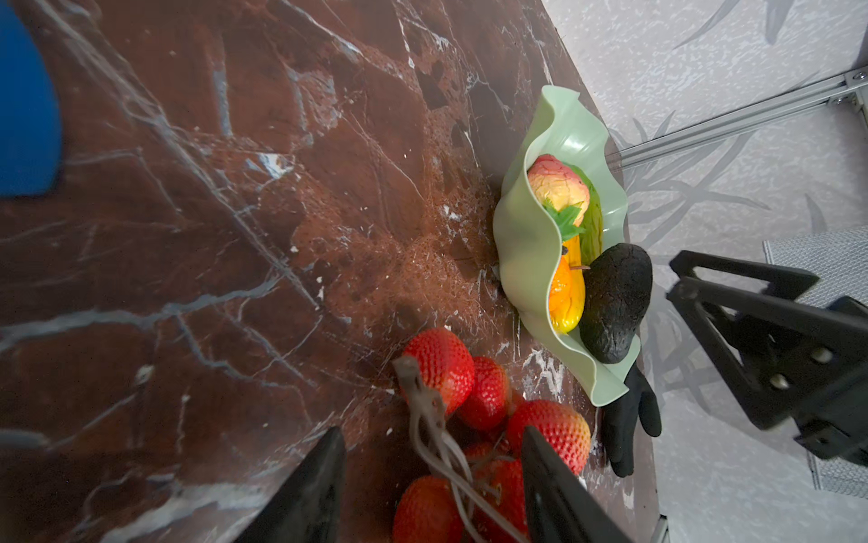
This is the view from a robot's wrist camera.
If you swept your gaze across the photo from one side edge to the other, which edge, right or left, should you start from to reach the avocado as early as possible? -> Right.
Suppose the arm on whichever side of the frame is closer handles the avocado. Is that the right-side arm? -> Yes.
